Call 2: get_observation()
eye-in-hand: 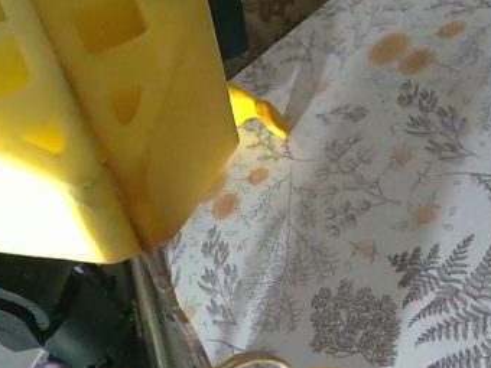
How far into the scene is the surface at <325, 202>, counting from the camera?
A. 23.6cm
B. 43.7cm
B.
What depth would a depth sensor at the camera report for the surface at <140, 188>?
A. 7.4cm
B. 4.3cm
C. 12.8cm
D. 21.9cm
A.
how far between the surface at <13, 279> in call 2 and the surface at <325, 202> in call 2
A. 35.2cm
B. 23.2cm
B.
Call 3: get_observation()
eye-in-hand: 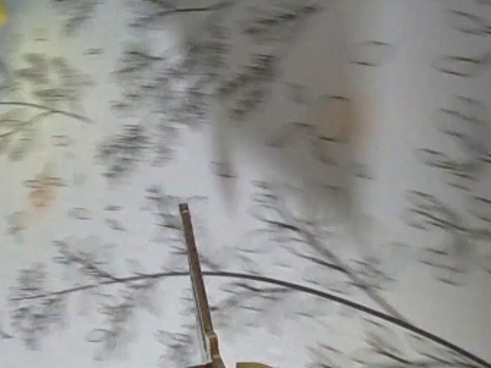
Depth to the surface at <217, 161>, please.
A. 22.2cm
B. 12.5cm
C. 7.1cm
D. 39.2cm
B.
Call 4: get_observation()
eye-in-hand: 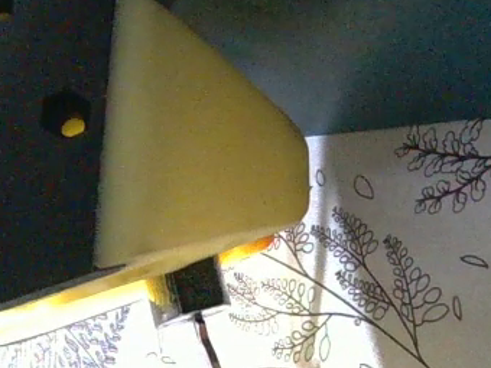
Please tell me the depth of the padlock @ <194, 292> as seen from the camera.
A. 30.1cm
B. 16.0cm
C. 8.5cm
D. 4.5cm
C.
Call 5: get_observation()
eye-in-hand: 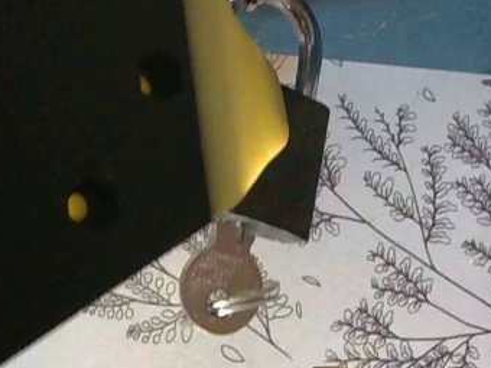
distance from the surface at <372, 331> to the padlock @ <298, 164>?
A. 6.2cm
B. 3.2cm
A.
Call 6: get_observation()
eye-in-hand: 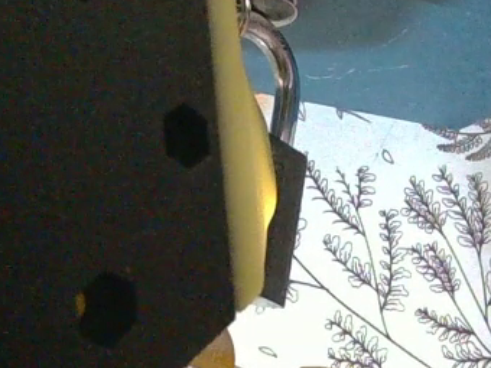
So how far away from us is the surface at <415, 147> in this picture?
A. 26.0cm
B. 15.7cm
B.
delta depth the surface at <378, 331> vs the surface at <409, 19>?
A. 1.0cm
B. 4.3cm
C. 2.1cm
B.
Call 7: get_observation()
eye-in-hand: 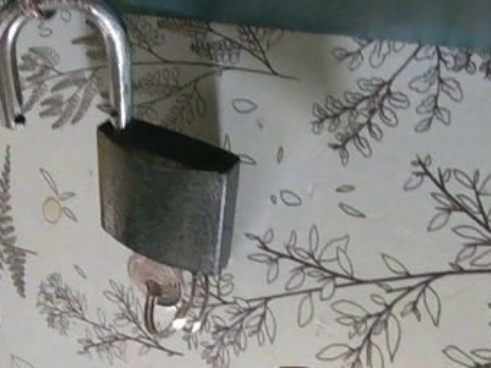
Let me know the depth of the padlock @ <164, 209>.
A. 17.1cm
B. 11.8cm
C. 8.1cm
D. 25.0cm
B.
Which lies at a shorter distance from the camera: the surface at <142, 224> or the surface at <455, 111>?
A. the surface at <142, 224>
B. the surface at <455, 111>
B.
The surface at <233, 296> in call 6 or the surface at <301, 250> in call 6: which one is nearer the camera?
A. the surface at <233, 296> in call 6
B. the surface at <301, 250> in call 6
A.
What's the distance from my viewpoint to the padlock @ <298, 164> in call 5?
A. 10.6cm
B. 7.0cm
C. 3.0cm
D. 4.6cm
A.
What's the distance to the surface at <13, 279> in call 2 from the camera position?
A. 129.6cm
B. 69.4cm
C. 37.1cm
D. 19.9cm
C.
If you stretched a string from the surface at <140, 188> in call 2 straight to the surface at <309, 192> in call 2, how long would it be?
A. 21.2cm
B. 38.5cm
B.
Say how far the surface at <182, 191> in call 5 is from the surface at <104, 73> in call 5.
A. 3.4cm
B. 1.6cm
B.
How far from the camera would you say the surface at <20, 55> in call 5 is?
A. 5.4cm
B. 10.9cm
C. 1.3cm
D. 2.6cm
A.
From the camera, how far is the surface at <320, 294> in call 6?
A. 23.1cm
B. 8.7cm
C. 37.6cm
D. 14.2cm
D.
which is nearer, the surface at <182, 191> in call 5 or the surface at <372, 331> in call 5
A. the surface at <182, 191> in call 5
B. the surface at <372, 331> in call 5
A.
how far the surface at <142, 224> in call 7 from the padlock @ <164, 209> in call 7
0.8cm
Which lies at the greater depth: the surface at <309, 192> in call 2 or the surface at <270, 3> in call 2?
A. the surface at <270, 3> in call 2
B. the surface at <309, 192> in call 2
A.
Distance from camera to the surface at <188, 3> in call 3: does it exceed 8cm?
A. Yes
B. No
A.
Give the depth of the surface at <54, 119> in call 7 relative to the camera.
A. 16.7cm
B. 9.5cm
A.
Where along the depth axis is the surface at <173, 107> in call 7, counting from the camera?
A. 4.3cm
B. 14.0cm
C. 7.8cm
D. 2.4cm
B.
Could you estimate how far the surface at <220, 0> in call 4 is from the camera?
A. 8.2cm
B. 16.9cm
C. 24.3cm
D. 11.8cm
A.
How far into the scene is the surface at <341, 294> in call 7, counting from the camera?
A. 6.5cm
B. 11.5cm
B.
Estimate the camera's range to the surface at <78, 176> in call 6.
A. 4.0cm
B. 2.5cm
A.
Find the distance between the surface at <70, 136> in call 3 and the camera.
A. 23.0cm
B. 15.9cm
B.
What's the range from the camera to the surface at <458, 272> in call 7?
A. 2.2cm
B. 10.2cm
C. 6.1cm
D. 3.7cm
B.
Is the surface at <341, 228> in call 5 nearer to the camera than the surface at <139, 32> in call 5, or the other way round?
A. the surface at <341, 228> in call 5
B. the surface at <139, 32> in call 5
B.
